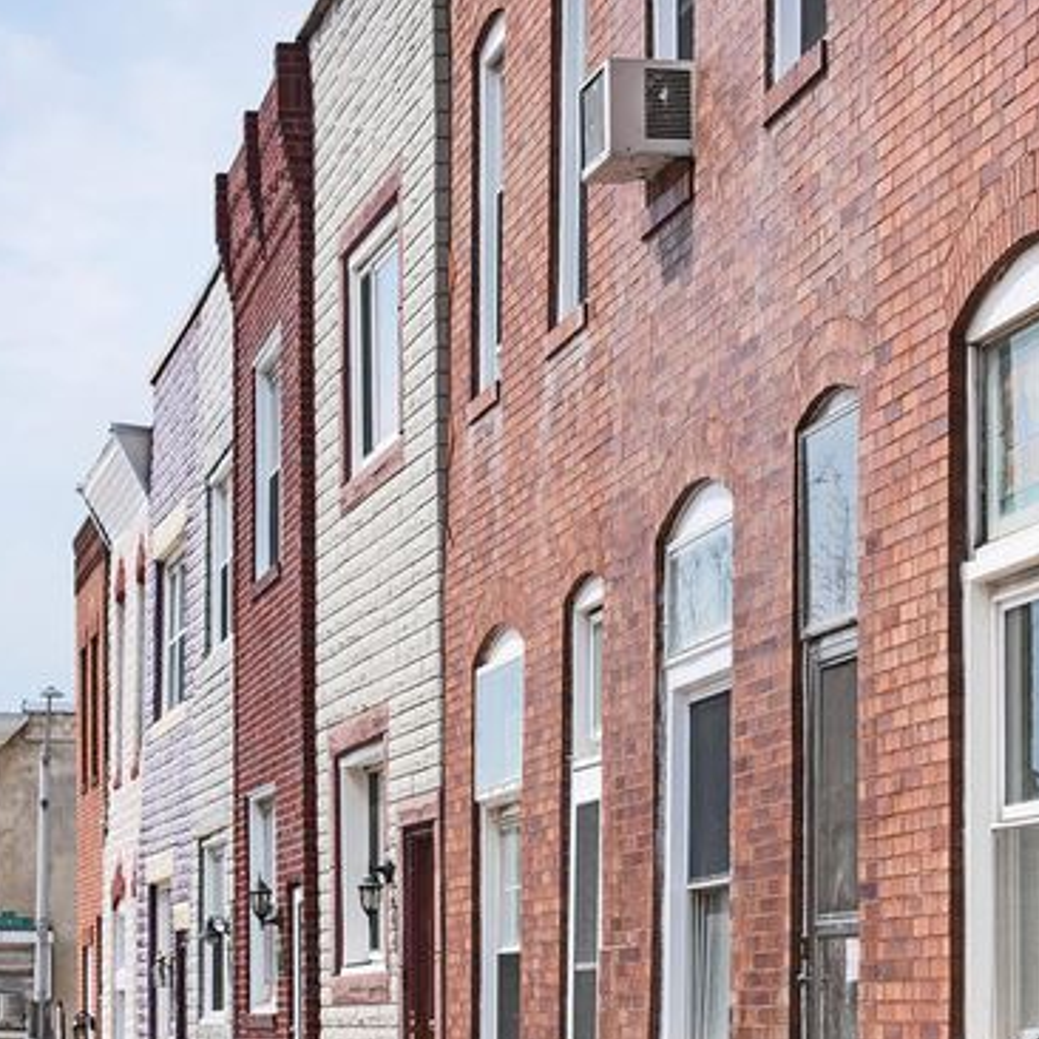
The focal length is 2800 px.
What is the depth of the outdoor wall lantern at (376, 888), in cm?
1639.1
